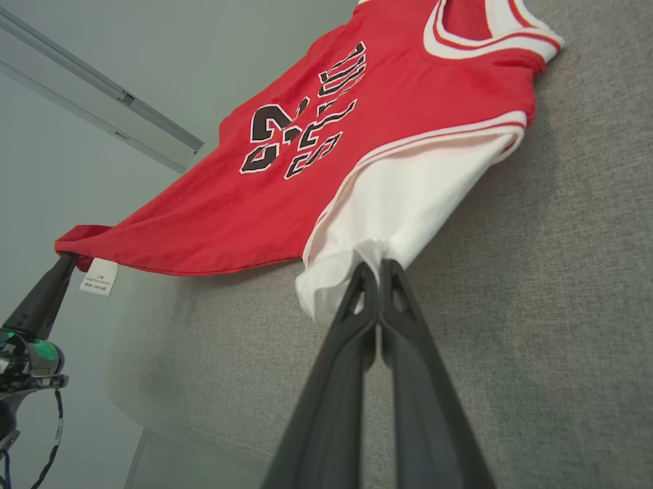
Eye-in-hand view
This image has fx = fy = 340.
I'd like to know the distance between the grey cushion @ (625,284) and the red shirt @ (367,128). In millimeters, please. 169 millimeters
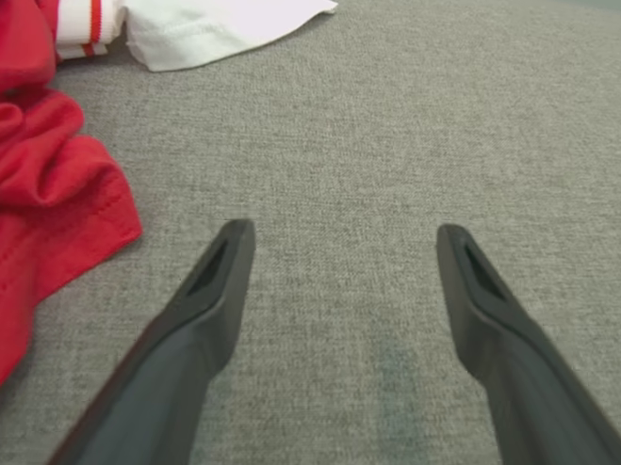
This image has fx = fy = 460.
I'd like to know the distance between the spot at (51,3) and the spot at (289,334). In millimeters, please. 144 millimeters
